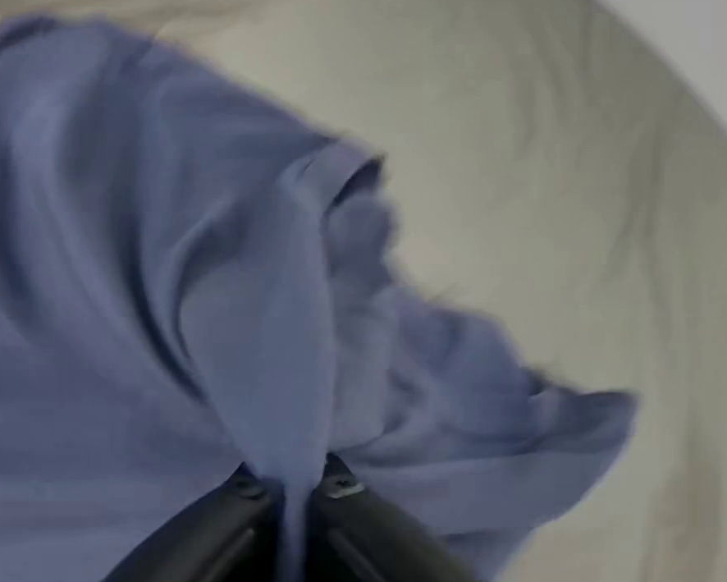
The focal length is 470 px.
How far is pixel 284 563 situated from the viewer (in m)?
0.086

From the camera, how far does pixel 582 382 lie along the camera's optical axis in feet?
0.849

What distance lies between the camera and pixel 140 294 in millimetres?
154

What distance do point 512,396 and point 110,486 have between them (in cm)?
17.4

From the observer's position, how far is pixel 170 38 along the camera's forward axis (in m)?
0.246

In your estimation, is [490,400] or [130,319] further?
[490,400]

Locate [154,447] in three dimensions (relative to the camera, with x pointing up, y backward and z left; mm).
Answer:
(-55, -144, 70)

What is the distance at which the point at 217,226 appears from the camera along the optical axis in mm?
170

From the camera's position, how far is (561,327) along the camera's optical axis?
0.270 metres

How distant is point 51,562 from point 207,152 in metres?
0.177

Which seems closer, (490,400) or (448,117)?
(490,400)

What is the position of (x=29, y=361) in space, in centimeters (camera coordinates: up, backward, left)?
(-2.6, -13.3, 11.5)

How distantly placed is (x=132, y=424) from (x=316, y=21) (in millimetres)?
303

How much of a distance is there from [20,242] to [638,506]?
1.152 ft

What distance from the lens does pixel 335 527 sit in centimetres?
7.8

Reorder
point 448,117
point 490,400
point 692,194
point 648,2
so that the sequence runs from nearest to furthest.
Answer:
point 490,400 → point 448,117 → point 692,194 → point 648,2

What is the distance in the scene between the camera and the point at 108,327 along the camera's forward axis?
14.4cm

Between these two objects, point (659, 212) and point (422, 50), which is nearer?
point (422, 50)

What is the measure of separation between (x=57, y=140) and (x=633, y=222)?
418 mm

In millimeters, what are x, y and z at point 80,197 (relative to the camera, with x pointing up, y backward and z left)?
(36, -154, 108)

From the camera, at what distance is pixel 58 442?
131 millimetres

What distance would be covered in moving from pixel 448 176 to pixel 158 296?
19.5 cm

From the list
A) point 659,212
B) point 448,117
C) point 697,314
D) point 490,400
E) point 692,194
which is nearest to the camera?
point 490,400
